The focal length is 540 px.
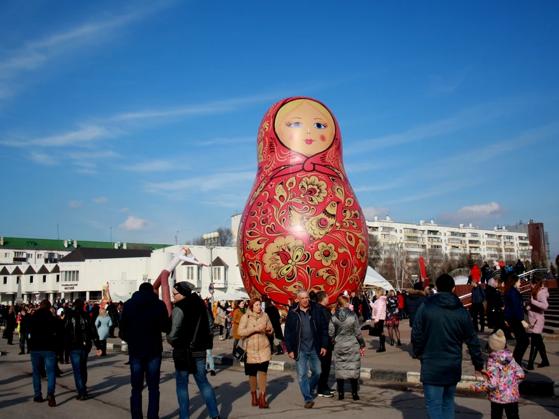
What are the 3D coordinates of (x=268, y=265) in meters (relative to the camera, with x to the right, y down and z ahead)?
(-0.33, 1.63, 15.88)

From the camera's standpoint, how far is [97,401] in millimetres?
8474

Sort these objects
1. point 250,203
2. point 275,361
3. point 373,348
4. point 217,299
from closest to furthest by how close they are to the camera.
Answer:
point 275,361 < point 373,348 < point 250,203 < point 217,299

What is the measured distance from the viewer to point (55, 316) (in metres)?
9.09

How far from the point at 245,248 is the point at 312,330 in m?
8.54

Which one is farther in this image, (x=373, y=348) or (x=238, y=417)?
(x=373, y=348)

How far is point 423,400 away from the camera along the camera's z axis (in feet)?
25.7

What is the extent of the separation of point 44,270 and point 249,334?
221 feet

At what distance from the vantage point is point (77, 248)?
233 feet

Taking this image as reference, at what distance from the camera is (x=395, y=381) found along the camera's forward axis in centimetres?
967

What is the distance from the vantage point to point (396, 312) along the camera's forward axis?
590 inches

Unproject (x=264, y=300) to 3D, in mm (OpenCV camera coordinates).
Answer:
(-380, 2365, 14181)

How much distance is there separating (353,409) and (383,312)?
6.30 metres

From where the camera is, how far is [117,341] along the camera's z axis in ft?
75.2

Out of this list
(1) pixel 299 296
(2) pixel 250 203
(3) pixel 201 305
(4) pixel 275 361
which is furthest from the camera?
(2) pixel 250 203

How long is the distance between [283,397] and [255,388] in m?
0.80

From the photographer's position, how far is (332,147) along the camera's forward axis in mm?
17474

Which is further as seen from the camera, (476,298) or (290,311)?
(476,298)

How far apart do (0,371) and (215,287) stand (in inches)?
1682

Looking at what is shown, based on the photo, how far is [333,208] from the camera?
16250mm

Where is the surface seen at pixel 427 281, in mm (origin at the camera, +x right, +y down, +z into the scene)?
(7273, 3573, 26792)

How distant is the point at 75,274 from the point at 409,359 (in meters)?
59.9
